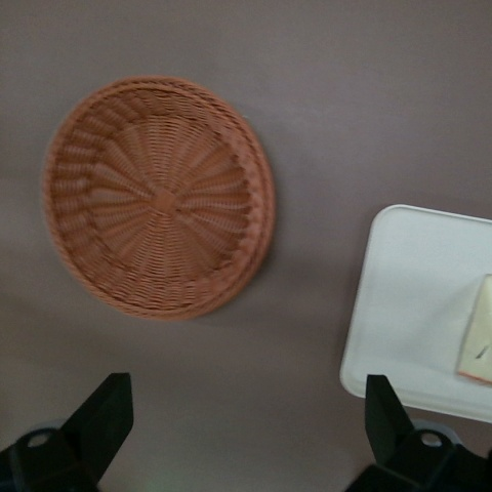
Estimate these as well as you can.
Question: Assess: is the basket at (x=159, y=189) narrow enough for a finger spread of 380 mm? (yes/no)
Answer: Yes.

Question: Would a person carrying the basket at (x=159, y=189) over to the rectangular tray at (x=429, y=258) have to move it toward the right or the left side of the photo?
Answer: Right.

